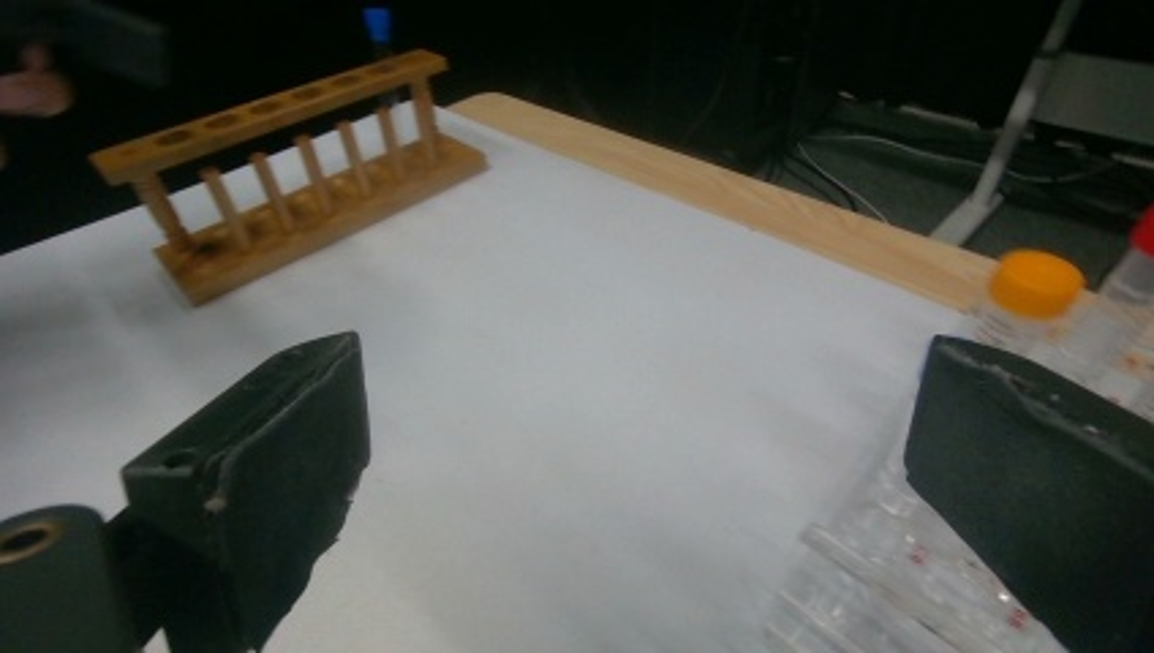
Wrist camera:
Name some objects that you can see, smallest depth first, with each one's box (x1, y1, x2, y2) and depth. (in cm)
1. clear bottle with orange cap: [969, 250, 1086, 356], 16.8 cm
2. clear bottle with red cap: [1048, 204, 1154, 389], 20.2 cm
3. wooden test tube rack: [90, 52, 487, 305], 38.9 cm

